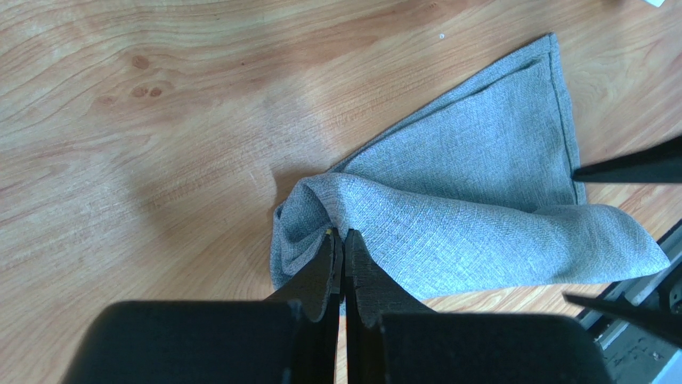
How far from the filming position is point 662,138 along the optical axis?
12.27 inches

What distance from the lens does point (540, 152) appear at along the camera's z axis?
23.4 cm

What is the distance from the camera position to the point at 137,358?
0.030 metres

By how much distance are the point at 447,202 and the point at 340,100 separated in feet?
0.242

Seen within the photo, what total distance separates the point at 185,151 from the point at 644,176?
9.07 inches

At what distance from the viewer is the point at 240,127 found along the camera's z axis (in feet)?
0.482

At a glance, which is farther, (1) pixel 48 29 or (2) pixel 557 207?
(2) pixel 557 207

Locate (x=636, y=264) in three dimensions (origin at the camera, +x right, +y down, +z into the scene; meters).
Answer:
(0.186, 0.044, 0.219)

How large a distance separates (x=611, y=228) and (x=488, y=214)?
104 mm

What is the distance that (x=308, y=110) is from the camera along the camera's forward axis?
15.9cm

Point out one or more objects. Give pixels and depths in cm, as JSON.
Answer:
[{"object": "napkin", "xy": [481, 184], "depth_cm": 21.4}]

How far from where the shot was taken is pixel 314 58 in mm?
157

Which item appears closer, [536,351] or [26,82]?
[536,351]

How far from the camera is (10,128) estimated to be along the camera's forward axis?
11.4 cm

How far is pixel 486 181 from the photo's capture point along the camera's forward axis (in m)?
0.215

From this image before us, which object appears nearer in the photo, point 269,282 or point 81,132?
point 81,132

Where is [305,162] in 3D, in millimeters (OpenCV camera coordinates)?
(-19, -15, 163)

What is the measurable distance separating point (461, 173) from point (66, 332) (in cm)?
20.1
